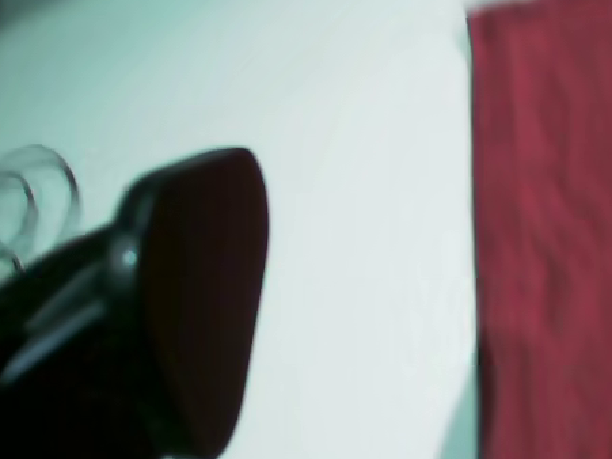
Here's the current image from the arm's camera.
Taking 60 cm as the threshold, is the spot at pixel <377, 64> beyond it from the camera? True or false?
False.

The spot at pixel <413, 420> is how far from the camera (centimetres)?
27.0 cm.

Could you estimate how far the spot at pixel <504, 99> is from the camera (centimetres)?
31.4 cm.

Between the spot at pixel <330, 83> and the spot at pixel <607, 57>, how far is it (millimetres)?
149 mm.

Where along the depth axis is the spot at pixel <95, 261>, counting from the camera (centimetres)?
8.6 cm.

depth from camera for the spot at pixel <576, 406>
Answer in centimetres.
23.4 cm.

